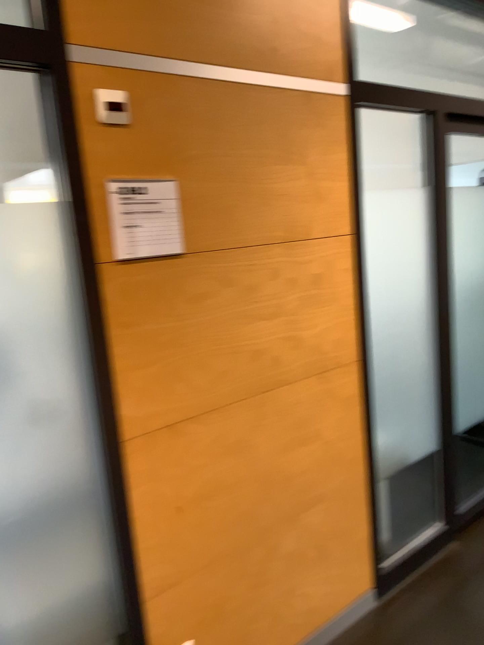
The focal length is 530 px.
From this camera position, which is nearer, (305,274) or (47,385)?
(47,385)

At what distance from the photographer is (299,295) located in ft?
6.42

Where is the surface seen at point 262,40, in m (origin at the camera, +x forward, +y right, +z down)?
(1.75, 0.07, -0.90)

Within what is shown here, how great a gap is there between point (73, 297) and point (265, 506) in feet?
3.40

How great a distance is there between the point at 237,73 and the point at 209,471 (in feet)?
4.17

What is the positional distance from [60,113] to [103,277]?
1.39 feet

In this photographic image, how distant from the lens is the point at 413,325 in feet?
8.24

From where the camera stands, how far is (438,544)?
262cm

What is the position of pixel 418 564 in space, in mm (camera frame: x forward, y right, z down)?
(2512, 834, 1170)

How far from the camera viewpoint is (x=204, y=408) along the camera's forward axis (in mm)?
1702

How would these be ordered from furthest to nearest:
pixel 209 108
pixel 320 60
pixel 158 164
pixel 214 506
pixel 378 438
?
pixel 378 438, pixel 320 60, pixel 214 506, pixel 209 108, pixel 158 164

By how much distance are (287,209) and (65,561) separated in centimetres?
130

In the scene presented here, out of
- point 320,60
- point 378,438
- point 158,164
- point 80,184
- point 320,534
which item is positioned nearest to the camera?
point 80,184

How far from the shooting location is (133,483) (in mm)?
1546

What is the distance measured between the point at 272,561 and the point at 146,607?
533mm

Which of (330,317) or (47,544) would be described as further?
(330,317)

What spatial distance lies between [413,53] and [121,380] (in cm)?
403

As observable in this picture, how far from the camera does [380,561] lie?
2.51 meters

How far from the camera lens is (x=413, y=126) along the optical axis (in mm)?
2334

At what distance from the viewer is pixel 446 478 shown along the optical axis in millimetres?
2695

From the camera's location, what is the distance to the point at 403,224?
2408 millimetres

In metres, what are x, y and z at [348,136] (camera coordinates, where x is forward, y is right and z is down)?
(2.06, 0.41, -0.69)

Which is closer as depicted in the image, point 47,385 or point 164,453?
point 47,385
